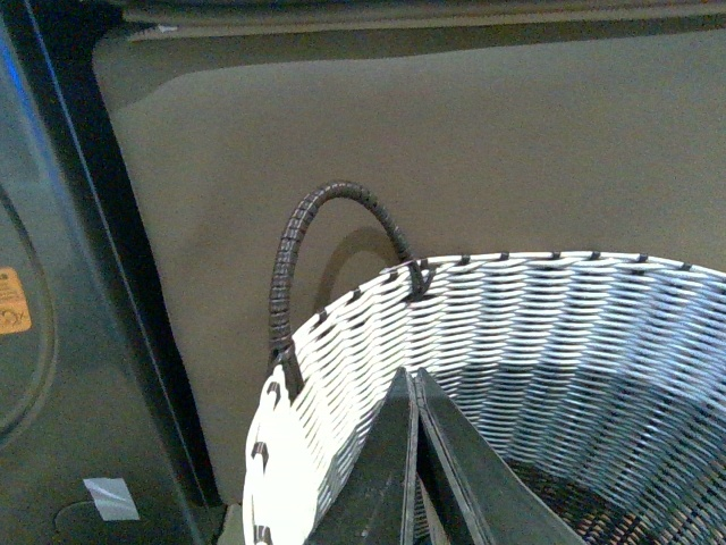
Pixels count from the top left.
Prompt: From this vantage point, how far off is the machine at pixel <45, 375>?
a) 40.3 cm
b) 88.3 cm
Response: a

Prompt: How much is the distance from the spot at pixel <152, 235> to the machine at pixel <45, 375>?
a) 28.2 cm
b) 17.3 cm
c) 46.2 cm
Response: b

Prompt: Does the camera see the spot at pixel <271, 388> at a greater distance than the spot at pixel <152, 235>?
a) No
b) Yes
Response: a

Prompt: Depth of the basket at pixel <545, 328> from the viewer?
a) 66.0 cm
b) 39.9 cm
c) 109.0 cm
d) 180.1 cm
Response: b

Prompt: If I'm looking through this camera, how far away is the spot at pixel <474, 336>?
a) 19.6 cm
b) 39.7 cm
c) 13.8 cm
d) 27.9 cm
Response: b

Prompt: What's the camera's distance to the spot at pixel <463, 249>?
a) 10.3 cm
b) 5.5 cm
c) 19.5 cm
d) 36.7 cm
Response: d

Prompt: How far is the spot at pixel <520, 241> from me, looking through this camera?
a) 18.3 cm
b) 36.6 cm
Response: b

